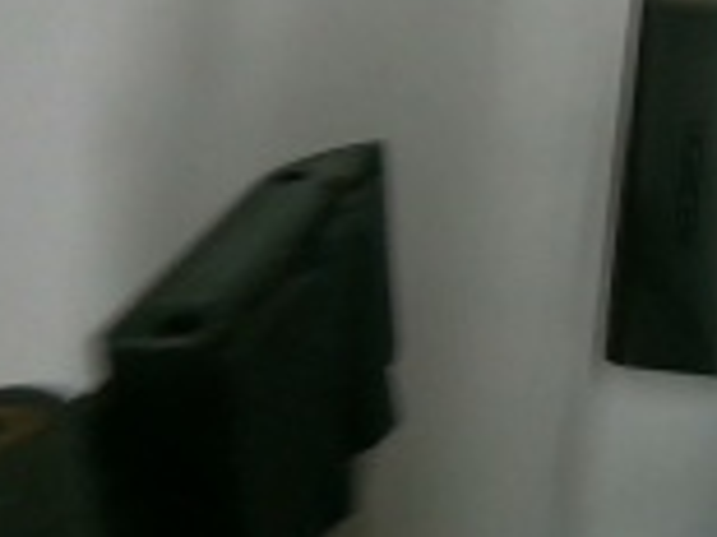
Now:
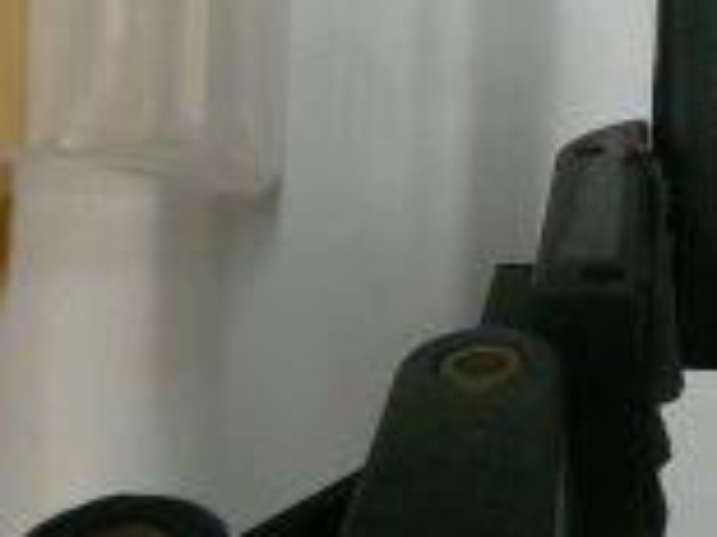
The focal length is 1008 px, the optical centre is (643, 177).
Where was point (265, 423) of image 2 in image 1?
[38, 80]
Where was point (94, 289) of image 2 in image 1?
out of view
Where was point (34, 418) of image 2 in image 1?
out of view
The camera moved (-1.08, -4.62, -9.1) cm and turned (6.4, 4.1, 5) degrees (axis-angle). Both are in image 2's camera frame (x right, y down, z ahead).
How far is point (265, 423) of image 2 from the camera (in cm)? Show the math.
Match in image 1: (38, 80)
Lens distortion: small
Corrected for the turn = (38, 80) rotated by (-6.4, -4.1, -5) degrees = (-65, 250)
Disparity in x = -65 - 265 = -330 px
Pixels from centre = -65 - 643 = -708 px
Depth = (focal length · move right - pixels from centre · move ahead) / disparity = (1008 · (-1.08) - (-708) · (-9.1)) / (-330) = (-1088.64 - 6442.8) / (-330) = -7531.44 / (-330) = 22.8 cm
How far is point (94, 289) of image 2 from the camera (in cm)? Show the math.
Match in image 1: out of view, so can't triangulate
Estimated depth ≈ 23.2 cm
